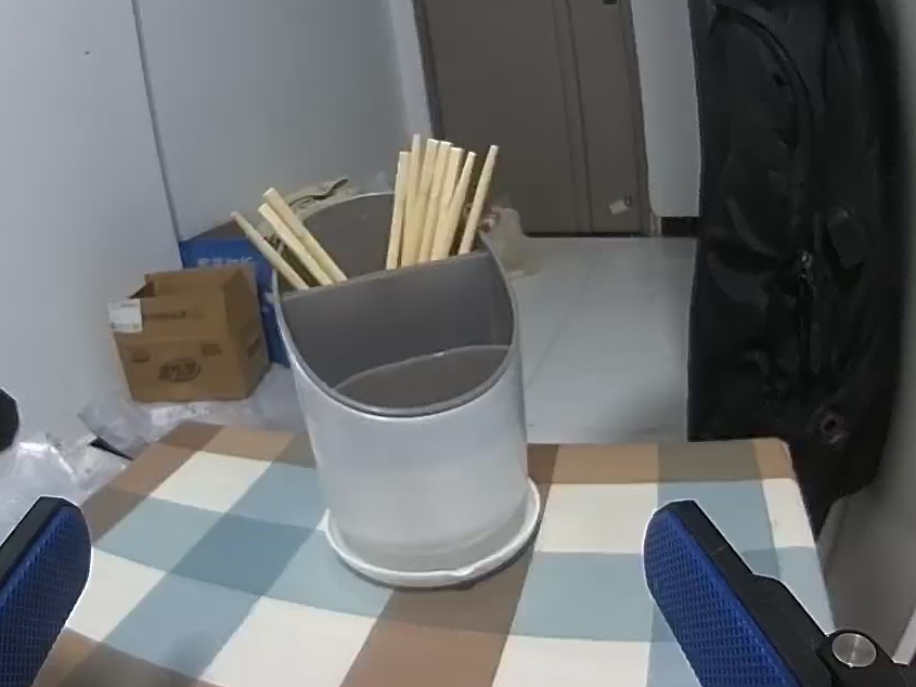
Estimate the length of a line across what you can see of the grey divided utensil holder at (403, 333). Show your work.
True size ≈ 20.6 cm
Edges: (370, 195), (458, 583)
Size in the image = sqrt((458 - 370)^2 + (583 - 195)^2) = 398 px
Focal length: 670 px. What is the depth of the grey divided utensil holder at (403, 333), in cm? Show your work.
Distance from the camera = focal length * true size / size in the image = 670 * 20.6 / 398 = 34.7 cm
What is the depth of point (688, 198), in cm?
229.5
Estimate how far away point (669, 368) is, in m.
1.37
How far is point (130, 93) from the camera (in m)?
1.35
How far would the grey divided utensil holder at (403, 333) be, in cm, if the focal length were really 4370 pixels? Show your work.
Distance from the camera = focal length * true size / size in the image = 4370 * 20.6 / 398 = 226.2 cm
